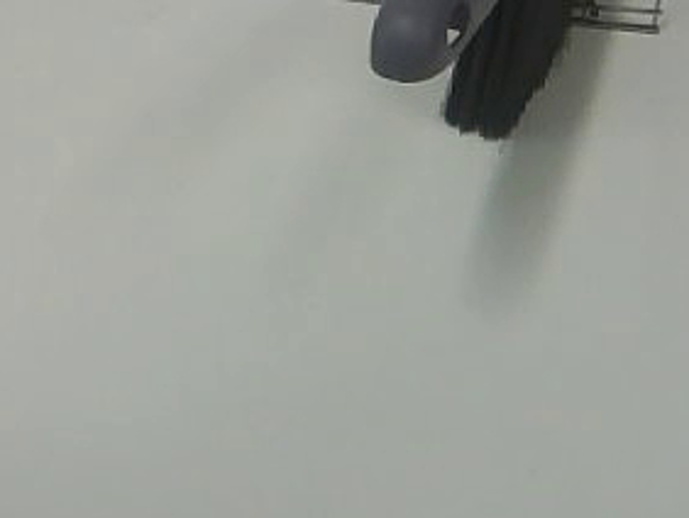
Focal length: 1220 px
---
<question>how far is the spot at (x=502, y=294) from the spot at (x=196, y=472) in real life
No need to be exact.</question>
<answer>Around 15 cm, point to point.</answer>
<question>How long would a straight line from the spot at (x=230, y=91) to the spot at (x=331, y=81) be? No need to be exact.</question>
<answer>Around 5 cm.</answer>
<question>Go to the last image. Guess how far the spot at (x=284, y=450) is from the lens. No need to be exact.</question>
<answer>Roughly 45 cm from the viewpoint.</answer>
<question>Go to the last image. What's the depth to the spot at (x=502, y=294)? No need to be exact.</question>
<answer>50 cm.</answer>
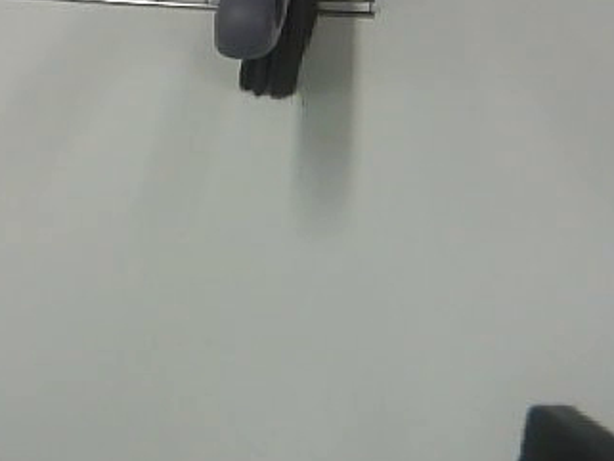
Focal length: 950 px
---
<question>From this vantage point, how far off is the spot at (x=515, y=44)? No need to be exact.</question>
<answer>It's roughly 62 cm from the lens.</answer>
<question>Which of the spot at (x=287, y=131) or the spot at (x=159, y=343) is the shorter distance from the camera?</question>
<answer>The spot at (x=159, y=343) is nearer the lens.</answer>
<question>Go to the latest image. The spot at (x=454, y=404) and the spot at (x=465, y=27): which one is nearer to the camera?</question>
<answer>It's the spot at (x=454, y=404).</answer>
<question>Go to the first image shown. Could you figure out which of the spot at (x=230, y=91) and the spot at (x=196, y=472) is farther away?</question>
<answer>It would be the spot at (x=230, y=91).</answer>
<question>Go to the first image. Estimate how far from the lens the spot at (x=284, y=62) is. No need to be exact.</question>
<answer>Roughly 62 cm.</answer>
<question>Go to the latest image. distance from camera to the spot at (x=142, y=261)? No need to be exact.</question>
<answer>Roughly 49 cm from the viewpoint.</answer>
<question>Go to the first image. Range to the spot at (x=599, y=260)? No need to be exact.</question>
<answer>Somewhere near 52 cm.</answer>
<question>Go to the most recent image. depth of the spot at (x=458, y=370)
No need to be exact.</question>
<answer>The spot at (x=458, y=370) sits about 45 cm away.</answer>
